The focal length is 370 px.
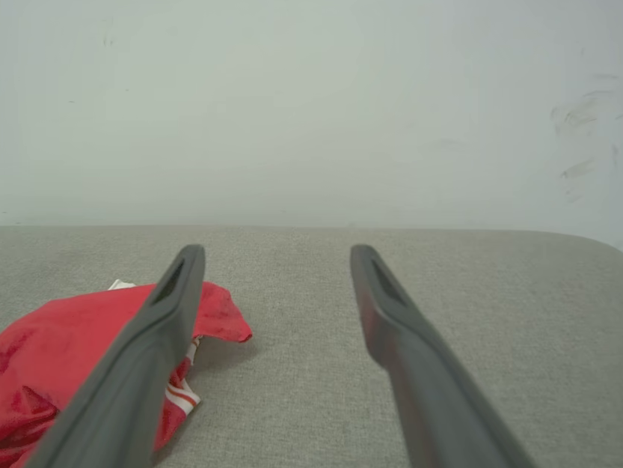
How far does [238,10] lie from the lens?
0.530m

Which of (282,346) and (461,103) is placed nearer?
(282,346)

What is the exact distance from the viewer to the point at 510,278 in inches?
15.82

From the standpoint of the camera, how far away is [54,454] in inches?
1.98

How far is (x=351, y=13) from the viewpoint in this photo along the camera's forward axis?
0.527m

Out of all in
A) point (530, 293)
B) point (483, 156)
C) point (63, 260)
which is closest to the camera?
point (530, 293)

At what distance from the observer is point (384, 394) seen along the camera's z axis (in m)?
0.273

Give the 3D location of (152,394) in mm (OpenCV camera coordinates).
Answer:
(-31, 31, 67)

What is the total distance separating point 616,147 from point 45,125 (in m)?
0.976

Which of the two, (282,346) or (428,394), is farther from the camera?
(282,346)

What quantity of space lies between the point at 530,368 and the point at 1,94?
2.916 ft

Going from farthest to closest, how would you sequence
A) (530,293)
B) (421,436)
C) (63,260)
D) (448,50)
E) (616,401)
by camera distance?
(448,50), (63,260), (530,293), (616,401), (421,436)

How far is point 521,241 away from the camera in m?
0.480

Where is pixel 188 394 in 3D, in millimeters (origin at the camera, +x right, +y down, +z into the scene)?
(-88, 116, 253)

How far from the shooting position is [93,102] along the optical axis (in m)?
0.609

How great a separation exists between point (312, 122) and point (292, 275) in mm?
312

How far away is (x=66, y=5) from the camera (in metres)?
0.534

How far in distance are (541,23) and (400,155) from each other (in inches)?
9.99

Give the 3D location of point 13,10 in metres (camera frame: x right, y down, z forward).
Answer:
(-0.493, -0.373, 0.539)

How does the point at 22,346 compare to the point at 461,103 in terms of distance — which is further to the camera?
the point at 461,103

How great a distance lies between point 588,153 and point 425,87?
11.08 inches

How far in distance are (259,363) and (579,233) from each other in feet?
2.107

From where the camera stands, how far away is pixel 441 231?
51.5 centimetres
